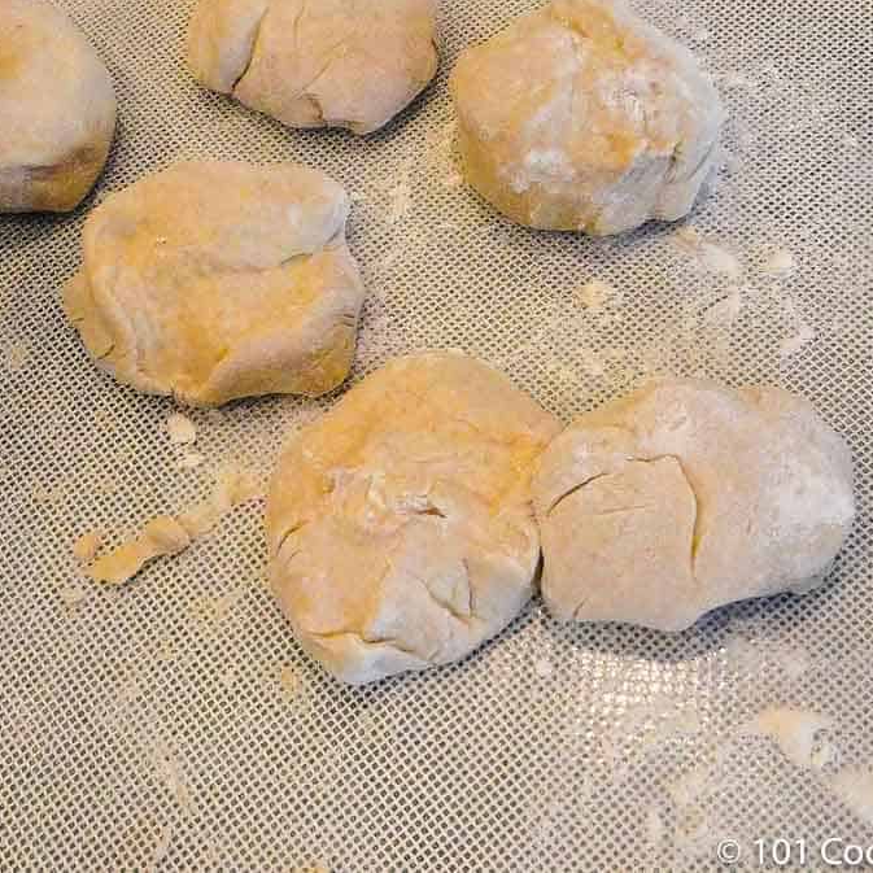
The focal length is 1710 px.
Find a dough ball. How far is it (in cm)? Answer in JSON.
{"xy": [407, 516], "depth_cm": 40.7}
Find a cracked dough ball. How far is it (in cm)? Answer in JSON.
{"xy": [689, 502], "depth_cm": 40.0}
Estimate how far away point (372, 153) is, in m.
0.49
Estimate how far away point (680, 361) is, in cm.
44.7
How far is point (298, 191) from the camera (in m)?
0.45
